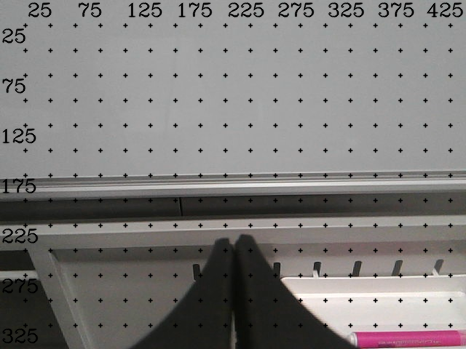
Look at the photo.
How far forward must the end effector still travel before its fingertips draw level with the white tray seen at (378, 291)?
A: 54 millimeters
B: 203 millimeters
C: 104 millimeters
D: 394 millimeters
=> B
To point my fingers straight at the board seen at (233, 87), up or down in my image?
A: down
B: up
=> B
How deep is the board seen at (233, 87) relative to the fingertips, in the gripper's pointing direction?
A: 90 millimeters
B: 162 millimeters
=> B
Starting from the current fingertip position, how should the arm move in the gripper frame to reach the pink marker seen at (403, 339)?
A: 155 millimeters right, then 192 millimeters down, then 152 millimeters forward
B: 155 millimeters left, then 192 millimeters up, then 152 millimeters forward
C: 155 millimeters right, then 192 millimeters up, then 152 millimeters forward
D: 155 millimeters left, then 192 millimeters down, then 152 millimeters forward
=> A
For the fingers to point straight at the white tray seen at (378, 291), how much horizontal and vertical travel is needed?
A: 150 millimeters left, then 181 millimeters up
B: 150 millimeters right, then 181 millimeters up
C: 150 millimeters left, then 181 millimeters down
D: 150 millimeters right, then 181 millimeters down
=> D
